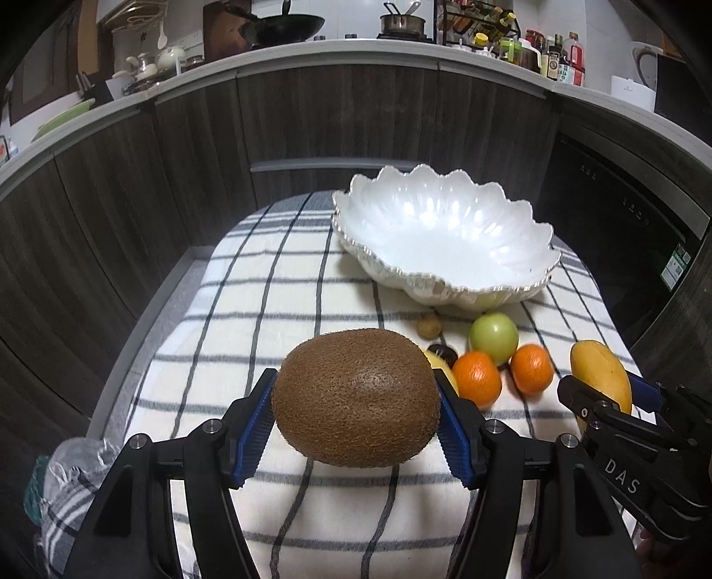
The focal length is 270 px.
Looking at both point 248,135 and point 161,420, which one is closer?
point 161,420

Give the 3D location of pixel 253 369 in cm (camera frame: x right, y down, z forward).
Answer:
(-8.9, 6.0, 23.1)

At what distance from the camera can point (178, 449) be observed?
2.43 inches

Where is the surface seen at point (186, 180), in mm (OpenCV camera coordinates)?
(-626, -461, 818)

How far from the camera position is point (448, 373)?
0.594 ft

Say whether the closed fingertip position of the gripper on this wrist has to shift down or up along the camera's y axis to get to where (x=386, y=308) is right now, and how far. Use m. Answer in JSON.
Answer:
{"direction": "up", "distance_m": 0.029}

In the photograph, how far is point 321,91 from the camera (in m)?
0.608

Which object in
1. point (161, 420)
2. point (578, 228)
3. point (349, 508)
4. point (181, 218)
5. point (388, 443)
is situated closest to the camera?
point (388, 443)

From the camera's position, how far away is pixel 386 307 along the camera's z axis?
0.284 m

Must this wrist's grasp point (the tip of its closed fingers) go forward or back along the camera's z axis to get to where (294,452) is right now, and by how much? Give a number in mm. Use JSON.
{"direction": "forward", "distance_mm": 50}

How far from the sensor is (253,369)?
0.230 metres

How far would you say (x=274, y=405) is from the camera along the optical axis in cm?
9.0

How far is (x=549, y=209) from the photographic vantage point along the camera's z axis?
0.677 m

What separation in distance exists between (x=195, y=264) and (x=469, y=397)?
1255 millimetres

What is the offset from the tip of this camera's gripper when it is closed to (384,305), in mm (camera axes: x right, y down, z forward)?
(33, -32, 155)

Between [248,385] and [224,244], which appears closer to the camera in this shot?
[248,385]

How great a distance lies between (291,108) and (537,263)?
76.5 centimetres

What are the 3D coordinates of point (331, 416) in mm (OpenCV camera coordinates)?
(-6, 34, 76)

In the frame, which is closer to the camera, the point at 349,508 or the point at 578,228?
the point at 349,508

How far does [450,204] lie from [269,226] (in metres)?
0.285

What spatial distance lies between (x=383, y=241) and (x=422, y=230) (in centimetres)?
6.7

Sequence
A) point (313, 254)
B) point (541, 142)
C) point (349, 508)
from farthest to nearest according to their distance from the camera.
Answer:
point (541, 142)
point (313, 254)
point (349, 508)

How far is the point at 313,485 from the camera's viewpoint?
0.162 meters

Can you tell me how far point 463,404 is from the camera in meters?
0.084

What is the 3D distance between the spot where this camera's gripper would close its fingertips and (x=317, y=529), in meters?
0.122

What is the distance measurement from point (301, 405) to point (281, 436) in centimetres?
13.5

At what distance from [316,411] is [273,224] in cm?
37.4
